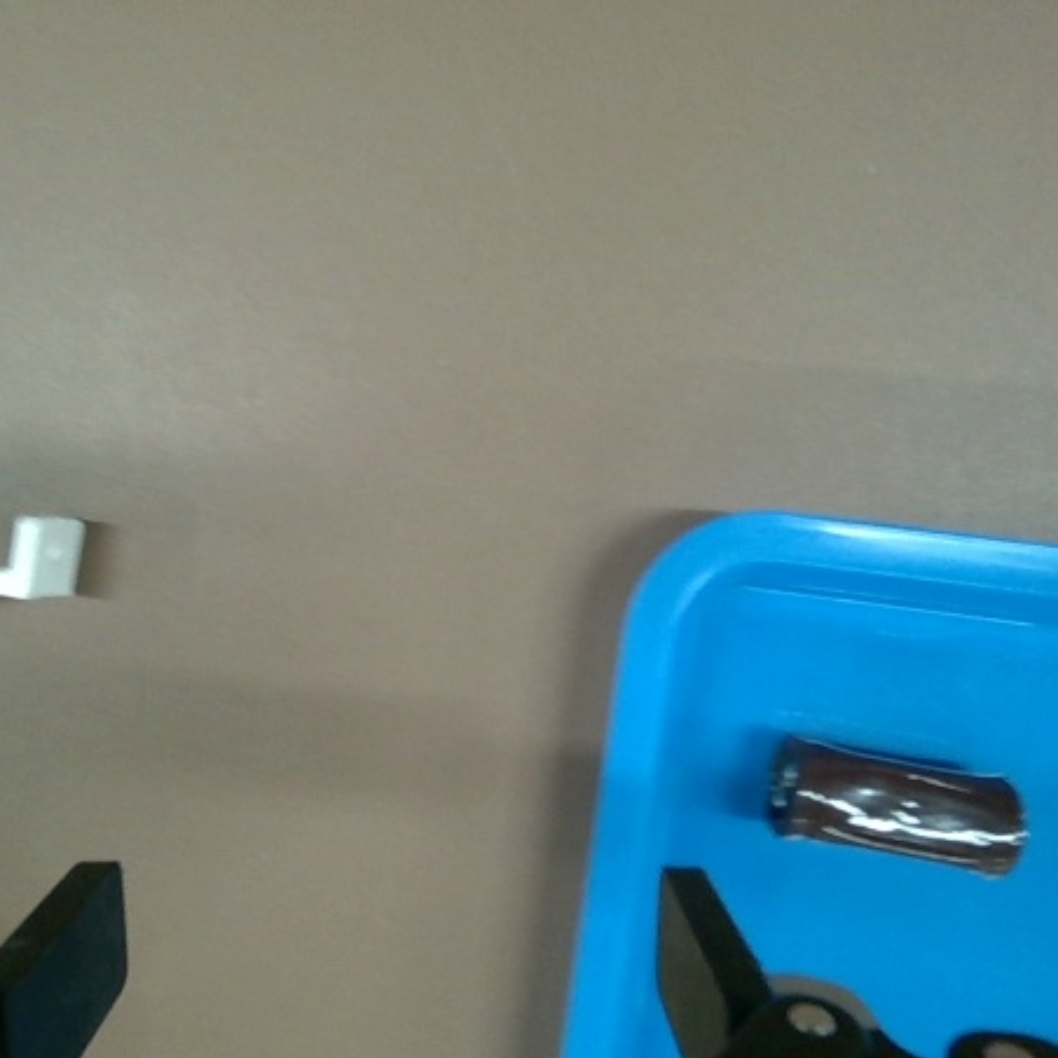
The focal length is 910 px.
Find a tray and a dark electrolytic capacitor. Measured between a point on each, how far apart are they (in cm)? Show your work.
Tray: at (1026, 661), depth ≈ 26.4 cm
Dark electrolytic capacitor: at (916, 808), depth ≈ 24.8 cm
Difference in the image plane ≈ 5.6 cm
Depth difference = 26.4 - 24.8 = 1.6 cm
Straight-line distance = √(difference in the image plane² + depth difference²) = √(5.6² + 1.6²) = 5.8 cm
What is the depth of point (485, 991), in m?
0.297
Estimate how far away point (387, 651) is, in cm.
28.8
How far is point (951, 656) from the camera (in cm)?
26.6
